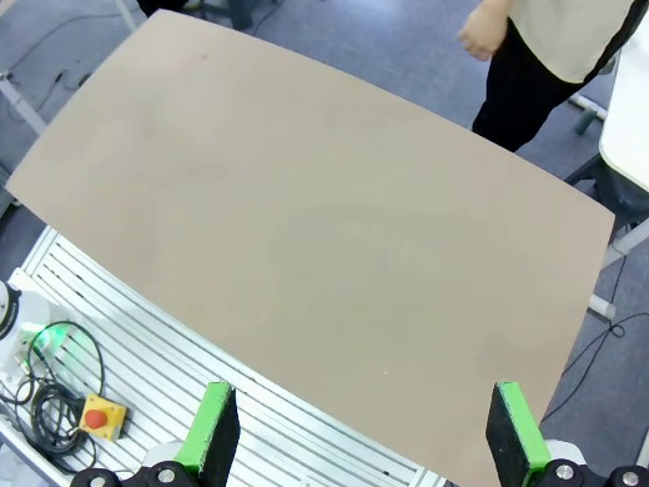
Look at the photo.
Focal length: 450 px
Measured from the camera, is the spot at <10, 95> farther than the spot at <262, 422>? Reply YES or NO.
YES
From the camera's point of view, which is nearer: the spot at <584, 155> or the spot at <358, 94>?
spot at <358, 94>
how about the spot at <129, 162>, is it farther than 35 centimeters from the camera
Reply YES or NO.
YES
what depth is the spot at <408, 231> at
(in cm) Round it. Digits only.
78
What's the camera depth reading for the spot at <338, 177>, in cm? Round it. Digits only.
82
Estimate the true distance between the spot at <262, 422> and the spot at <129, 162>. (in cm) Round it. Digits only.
58
